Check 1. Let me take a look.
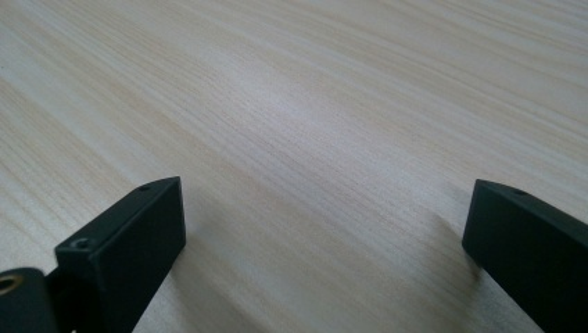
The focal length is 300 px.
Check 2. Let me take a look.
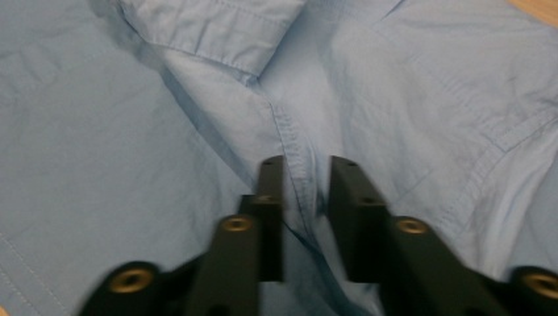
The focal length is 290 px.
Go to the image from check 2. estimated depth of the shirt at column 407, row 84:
12.6 centimetres
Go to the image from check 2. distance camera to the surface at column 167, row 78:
13.4 centimetres
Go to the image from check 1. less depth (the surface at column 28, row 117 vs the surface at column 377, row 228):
The surface at column 377, row 228
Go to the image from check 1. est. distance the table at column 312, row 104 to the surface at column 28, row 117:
11.6 centimetres
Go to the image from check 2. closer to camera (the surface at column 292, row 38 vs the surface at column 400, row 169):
The surface at column 400, row 169
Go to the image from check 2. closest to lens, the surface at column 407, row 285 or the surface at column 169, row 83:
The surface at column 407, row 285
